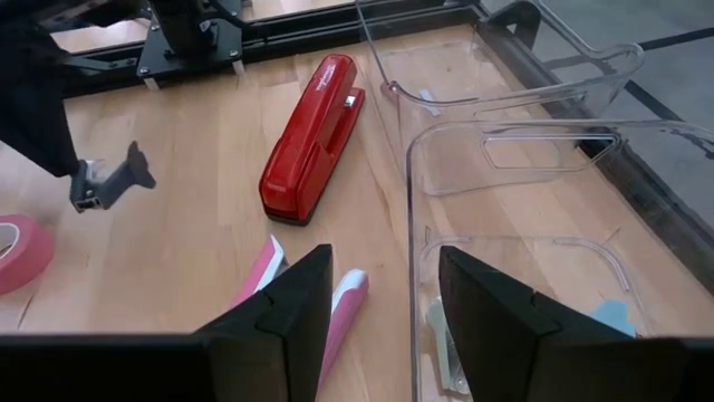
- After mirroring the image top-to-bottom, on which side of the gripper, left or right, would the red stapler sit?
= left
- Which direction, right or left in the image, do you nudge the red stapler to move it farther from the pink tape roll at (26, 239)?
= right
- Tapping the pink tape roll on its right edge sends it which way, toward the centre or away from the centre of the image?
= away from the centre
